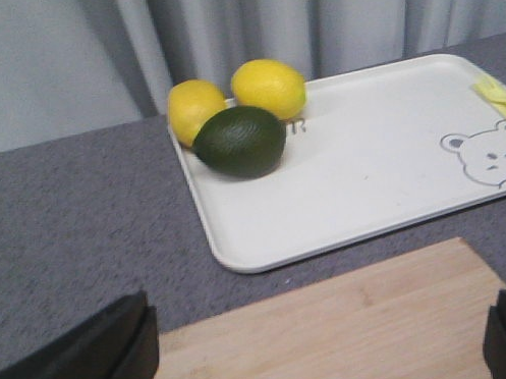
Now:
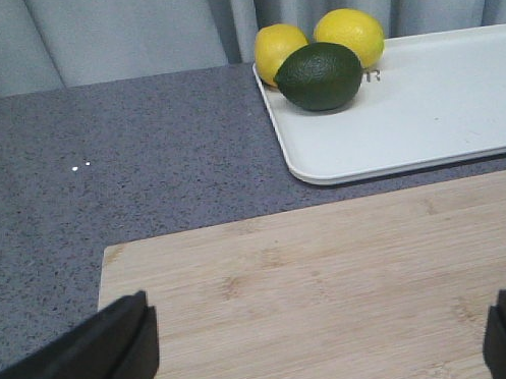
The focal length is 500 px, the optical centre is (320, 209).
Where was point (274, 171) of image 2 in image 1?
[200, 257]
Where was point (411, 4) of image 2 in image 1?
[333, 42]
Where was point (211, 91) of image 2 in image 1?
[125, 155]
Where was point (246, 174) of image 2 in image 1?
[170, 264]
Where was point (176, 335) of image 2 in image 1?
out of view
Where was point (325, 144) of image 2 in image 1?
[253, 218]
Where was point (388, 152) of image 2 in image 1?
[320, 223]
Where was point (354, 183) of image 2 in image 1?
[287, 265]
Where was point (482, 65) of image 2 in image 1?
[408, 107]
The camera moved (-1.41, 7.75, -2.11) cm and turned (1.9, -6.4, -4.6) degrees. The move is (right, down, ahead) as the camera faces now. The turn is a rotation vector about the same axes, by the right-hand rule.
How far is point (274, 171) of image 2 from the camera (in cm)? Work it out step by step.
Match in image 1: (200, 257)
Lens distortion: small
Without the rotation = (200, 257) rotated by (-1.9, 6.4, 4.6) degrees = (253, 265)
Disparity in y = 265 - 171 = 94 px
Pixels from centre = 265 - 209 = 56 px
Depth = (focal length · move down - pixels from centre · move ahead) / disparity = (500 · 7.75 - 56 · (-2.11)) / 94 = (3875 - (-118.16)) / 94 = 3993.16 / 94 = 42.5 cm
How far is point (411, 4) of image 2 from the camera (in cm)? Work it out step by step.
Match in image 1: (333, 42)
Lens distortion: small
Without the rotation = (333, 42) rotated by (-1.9, 6.4, 4.6) degrees = (402, 62)
Disparity in y = 62 - 4 = 58 px
Pixels from centre = 62 - 209 = -147 px
Depth = (focal length · move down - pixels from centre · move ahead) / disparity = (500 · 7.75 - (-147) · (-2.11)) / 58 = (3875 - 310.17) / 58 = 3564.83 / 58 = 61.5 cm
